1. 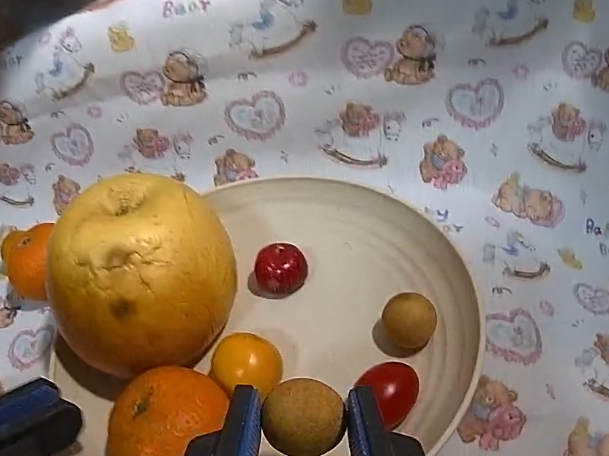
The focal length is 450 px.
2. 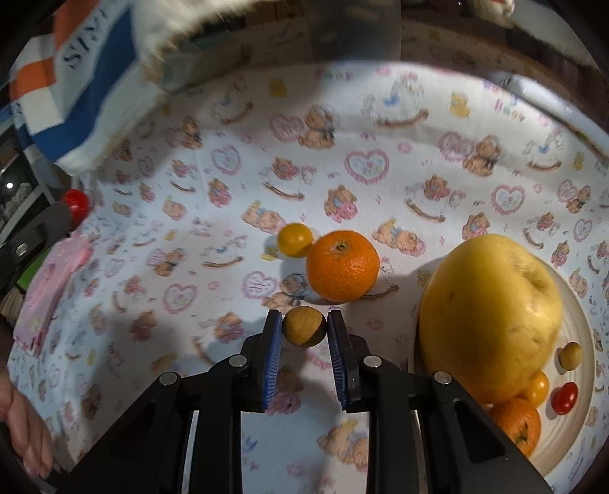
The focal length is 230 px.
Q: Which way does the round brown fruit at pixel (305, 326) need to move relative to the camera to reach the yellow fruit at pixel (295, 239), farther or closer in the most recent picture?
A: farther
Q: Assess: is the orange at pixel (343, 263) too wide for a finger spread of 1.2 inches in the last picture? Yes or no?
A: Yes.
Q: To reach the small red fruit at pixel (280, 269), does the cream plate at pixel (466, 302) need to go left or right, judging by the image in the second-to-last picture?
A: left
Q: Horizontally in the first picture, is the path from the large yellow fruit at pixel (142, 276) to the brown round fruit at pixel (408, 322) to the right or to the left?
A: right
